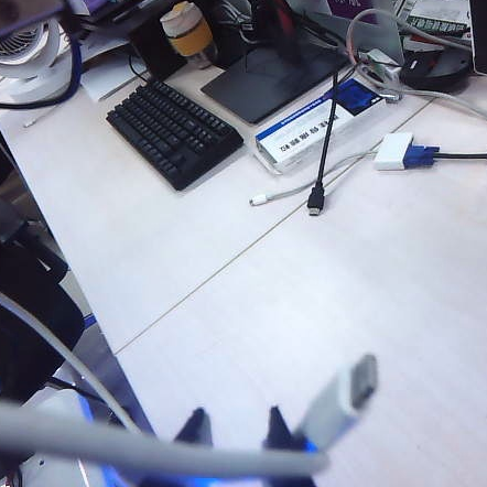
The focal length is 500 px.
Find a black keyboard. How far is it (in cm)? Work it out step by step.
Location: (174, 128)
Edges: (145, 158), (198, 106)
Span in the image = sqrt((198 - 145)**2 + (158 - 106)**2) = 74 px
Actual span ~ 13.2 cm
Distance from the camera = focal length * actual span / span in the image = 500 * 13.2 / 74 = 89.2 cm
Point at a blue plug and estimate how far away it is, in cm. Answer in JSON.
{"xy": [418, 155], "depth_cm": 63.7}
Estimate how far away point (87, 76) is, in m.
1.287
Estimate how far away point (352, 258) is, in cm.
57.7
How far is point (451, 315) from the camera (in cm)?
48.5
